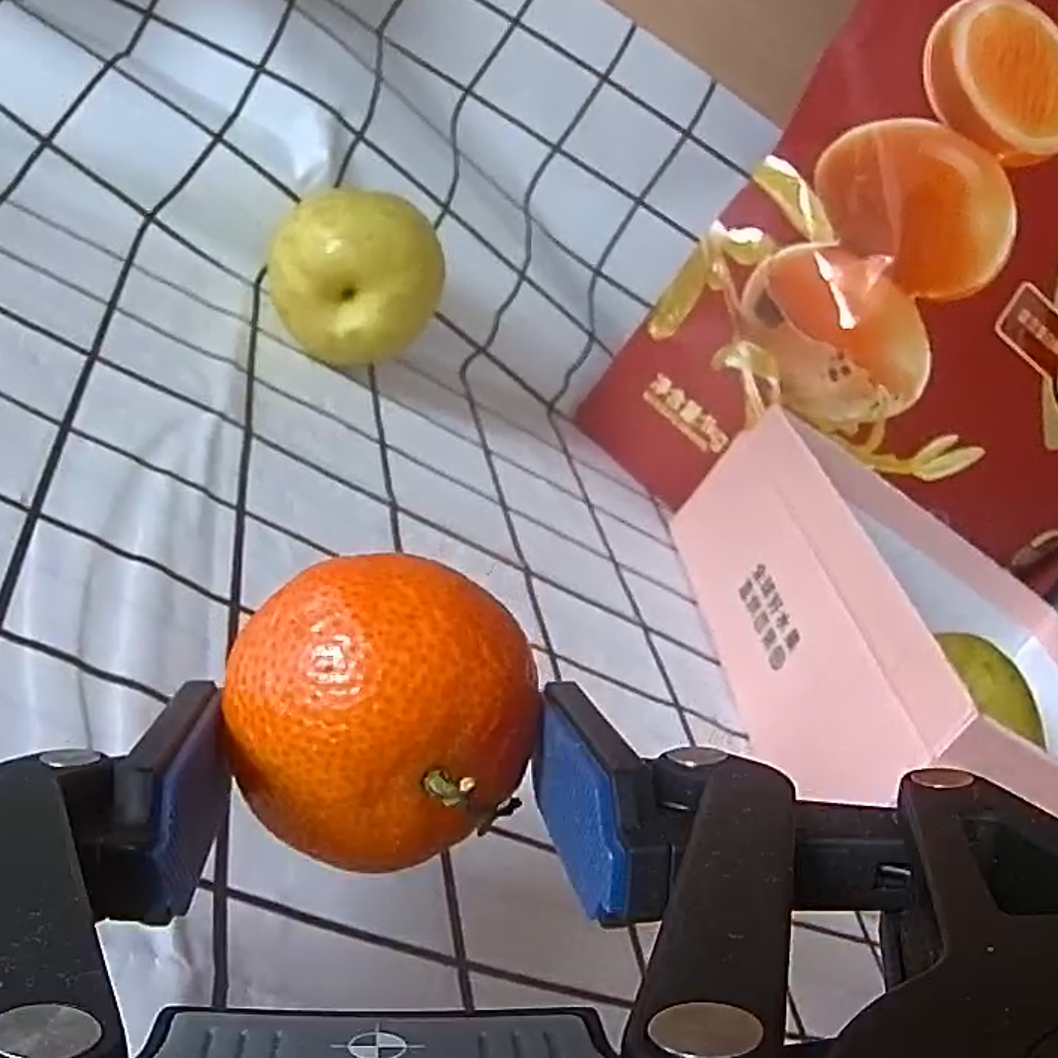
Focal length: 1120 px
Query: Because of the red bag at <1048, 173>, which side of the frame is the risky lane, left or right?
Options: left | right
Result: right
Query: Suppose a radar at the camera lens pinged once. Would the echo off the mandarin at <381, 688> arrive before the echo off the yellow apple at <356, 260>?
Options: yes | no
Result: yes
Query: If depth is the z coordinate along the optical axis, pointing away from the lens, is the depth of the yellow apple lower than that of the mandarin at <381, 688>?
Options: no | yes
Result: no
